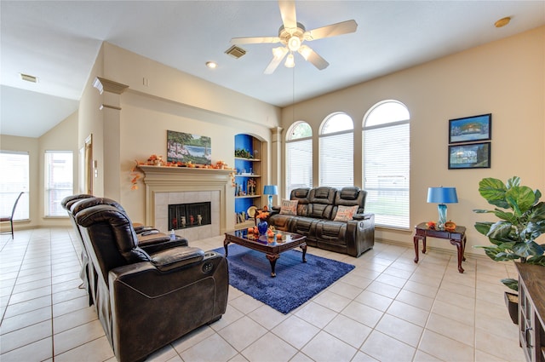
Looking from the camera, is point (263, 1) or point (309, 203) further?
point (309, 203)

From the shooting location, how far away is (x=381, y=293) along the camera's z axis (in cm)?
257

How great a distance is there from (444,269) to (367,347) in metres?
2.20

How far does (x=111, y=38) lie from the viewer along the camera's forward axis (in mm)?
3346

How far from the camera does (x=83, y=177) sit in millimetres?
5551

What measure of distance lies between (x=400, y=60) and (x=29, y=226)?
9.38m

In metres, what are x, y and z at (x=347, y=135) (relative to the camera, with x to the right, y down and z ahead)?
(1.72, -1.03, 5.19)

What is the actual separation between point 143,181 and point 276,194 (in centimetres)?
307

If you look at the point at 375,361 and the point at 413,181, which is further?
the point at 413,181

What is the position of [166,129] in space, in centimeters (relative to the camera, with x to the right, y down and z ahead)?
(-204, -98, 437)

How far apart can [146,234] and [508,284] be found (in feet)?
12.4

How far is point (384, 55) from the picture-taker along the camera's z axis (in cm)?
382

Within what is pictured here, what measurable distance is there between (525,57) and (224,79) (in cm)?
485

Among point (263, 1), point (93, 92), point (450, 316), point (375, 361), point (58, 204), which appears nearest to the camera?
point (375, 361)

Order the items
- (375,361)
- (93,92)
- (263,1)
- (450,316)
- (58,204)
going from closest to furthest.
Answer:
(375,361) → (450,316) → (263,1) → (93,92) → (58,204)

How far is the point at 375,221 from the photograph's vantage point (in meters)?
4.68

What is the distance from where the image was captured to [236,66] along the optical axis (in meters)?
4.20

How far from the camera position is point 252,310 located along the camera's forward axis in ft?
7.39

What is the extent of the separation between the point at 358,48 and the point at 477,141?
2382 millimetres

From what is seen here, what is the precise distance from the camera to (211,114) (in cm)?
507

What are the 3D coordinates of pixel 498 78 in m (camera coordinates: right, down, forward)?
(3.43, -1.55, 3.44)

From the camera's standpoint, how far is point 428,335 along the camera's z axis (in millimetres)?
1879

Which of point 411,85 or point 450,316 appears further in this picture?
point 411,85
